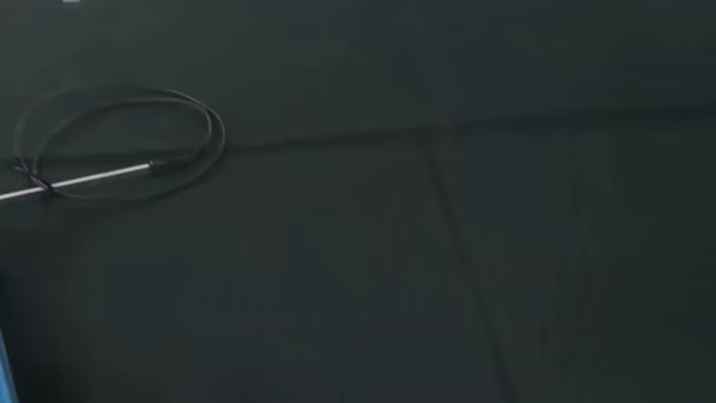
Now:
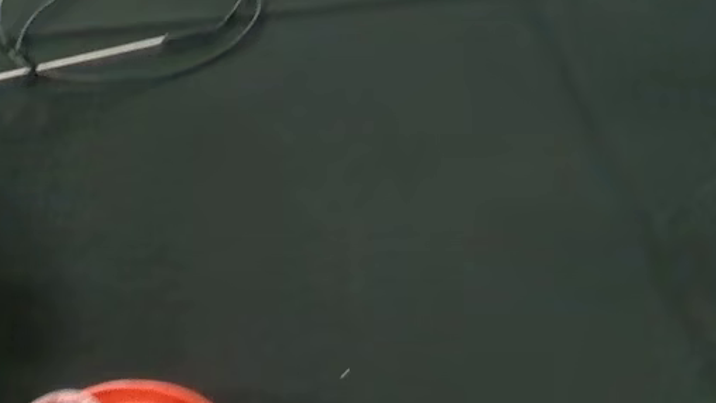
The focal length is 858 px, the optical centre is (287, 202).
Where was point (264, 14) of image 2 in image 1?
[227, 148]
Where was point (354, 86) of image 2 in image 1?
[295, 212]
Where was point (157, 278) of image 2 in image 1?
[150, 361]
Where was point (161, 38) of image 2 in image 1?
[147, 165]
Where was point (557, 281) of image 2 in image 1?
[430, 368]
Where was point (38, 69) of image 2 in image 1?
[53, 186]
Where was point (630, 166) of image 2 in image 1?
[486, 284]
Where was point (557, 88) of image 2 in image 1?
[441, 219]
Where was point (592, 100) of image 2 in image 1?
[465, 231]
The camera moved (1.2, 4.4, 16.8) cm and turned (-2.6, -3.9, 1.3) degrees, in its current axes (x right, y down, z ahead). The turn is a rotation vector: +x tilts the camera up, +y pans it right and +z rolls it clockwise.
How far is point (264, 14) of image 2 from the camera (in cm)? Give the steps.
Same point in image 1: (227, 148)
Lens distortion: small
With the camera's turn undone = (227, 148) rotated by (2.6, 3.9, -1.3) degrees = (284, 110)
Parallax in y = 110 − 14 = 96 px
Pixels from centre = 110 − 202 = -92 px
Depth = (focal length × move down − pixels from centre × move ahead) / parallax = (858 × 4.4 − (-92) × 16.8) / 96 = (3775.2 − (-1545.6)) / 96 = 5320.8 / 96 = 55.4 cm
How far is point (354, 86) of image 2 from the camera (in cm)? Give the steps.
Same point in image 1: (295, 212)
Lens distortion: small
With the camera's turn undone = (295, 212) rotated by (2.6, 3.9, -1.3) degrees = (353, 172)
Parallax in y = 172 − 86 = 86 px
Pixels from centre = 172 − 202 = -30 px
Depth = (focal length × move down − pixels from centre × move ahead) / parallax = (858 × 4.4 − (-30) × 16.8) / 86 = (3775.2 − (-504)) / 86 = 4279.2 / 86 = 49.8 cm
